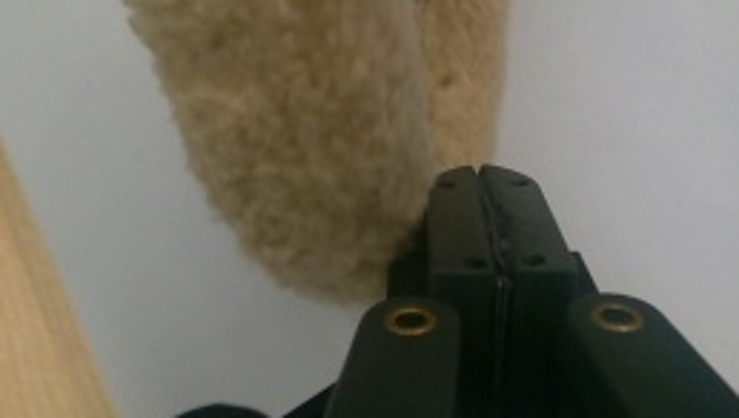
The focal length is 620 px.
Which is closer to the camera if you compare point <279, 141> and point <113, 359>? -> Pretty sure it's point <279, 141>.
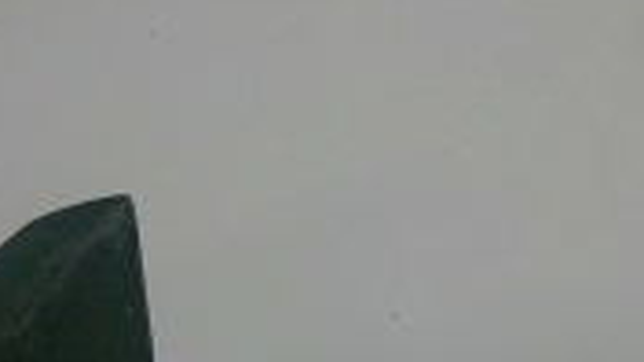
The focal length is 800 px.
Which is closer to the camera if you compare point <547, 191> and point <173, 42>? -> Pretty sure it's point <547, 191>.
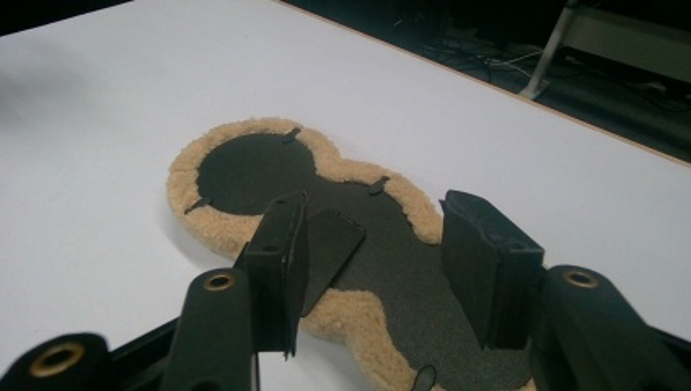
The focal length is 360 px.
Which is closer to the camera if you compare point <429, 315> and point <139, 243>? -> Pretty sure it's point <429, 315>.
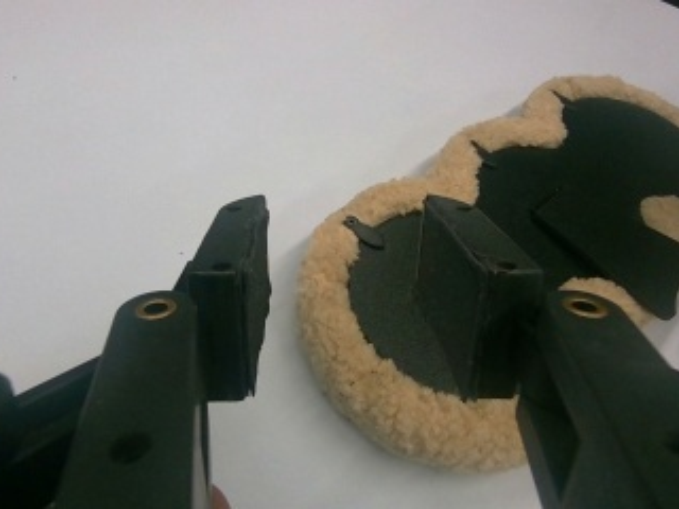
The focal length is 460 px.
Which is closer to the camera if you compare point <147, 177> and point <18, 446>? -> Pretty sure it's point <18, 446>.
